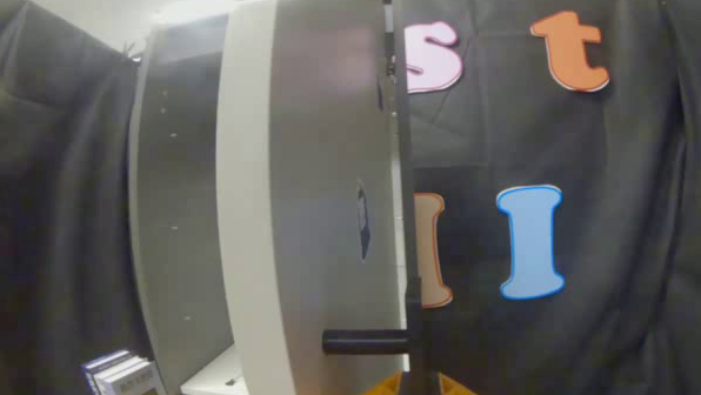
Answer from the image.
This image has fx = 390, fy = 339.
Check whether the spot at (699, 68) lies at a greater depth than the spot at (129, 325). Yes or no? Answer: No.
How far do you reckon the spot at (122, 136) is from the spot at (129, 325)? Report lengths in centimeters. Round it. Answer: 65 cm.
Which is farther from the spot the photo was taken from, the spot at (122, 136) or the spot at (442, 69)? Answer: The spot at (122, 136).
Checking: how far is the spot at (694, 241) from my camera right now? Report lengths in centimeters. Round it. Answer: 61 cm.
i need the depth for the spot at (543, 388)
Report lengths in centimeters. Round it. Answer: 78 cm.
